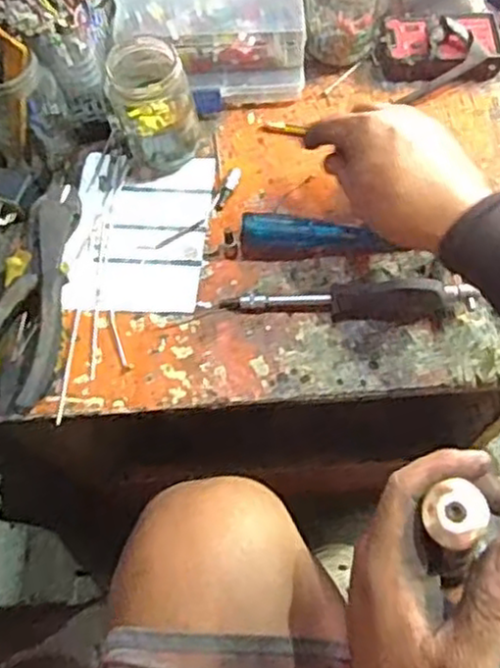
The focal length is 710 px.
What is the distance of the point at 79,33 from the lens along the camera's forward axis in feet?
1.840

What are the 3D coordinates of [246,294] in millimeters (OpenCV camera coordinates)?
(-1, -33, 543)

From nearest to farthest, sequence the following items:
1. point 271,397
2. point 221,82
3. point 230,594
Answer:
1. point 230,594
2. point 271,397
3. point 221,82

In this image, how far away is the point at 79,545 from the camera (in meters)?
0.846

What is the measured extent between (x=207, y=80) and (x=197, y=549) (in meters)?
0.376

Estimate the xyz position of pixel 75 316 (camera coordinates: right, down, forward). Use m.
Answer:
(-0.128, -0.018, 0.555)

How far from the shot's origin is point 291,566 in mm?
447

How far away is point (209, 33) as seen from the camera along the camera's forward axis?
1.921 ft

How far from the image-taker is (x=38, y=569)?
701 millimetres

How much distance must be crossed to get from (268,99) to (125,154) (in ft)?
0.433

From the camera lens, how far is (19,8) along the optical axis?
0.500 m

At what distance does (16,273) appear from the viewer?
1.795 feet

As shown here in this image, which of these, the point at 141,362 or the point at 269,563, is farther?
the point at 141,362

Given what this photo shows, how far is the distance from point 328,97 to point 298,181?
93 mm

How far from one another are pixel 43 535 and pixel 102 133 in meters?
0.370

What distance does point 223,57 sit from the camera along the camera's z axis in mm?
591

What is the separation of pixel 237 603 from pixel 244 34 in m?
0.433

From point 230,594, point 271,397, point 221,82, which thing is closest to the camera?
point 230,594

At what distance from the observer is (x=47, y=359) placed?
1.703 ft

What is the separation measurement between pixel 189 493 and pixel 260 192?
0.248m

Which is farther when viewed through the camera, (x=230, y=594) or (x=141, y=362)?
(x=141, y=362)

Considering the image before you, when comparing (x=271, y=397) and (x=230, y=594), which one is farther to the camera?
(x=271, y=397)

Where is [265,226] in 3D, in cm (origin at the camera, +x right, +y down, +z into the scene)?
(1.3, -8.6, 54.5)
